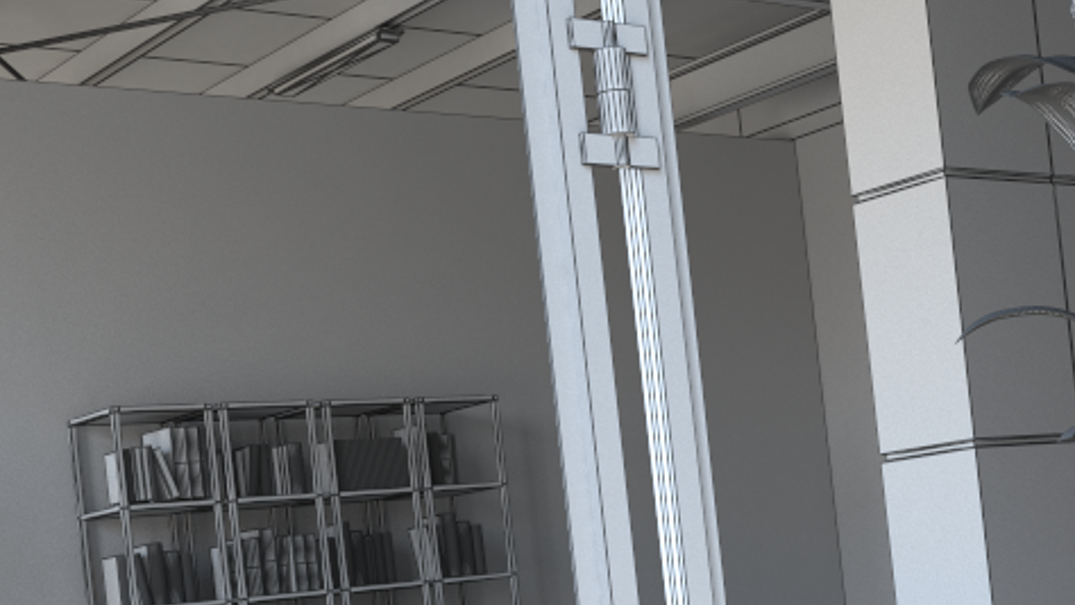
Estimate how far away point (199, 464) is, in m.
8.644
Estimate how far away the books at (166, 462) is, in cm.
860.5
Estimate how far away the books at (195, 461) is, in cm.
864.4
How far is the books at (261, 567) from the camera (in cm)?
885.9
